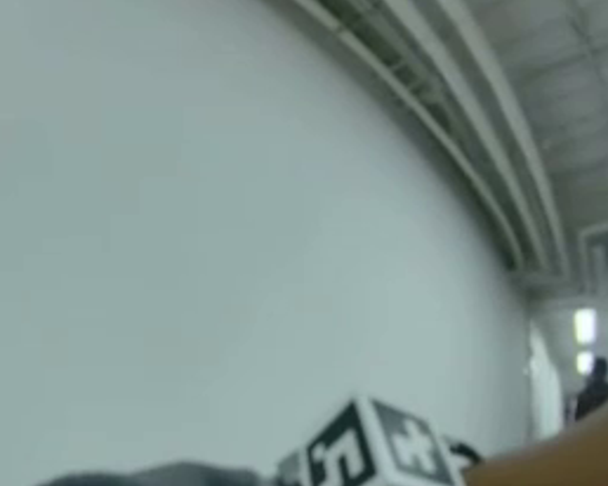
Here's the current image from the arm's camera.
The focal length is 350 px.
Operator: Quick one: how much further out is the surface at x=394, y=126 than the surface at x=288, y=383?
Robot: around 95.7 cm
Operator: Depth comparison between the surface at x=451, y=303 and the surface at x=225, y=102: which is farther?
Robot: the surface at x=451, y=303
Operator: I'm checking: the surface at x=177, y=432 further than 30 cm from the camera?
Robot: yes
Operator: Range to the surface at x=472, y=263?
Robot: around 211.4 cm
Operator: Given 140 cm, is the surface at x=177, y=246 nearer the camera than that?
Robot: yes
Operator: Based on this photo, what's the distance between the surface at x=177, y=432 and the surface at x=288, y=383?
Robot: around 29.6 cm
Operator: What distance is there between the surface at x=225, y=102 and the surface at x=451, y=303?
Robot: around 133.0 cm
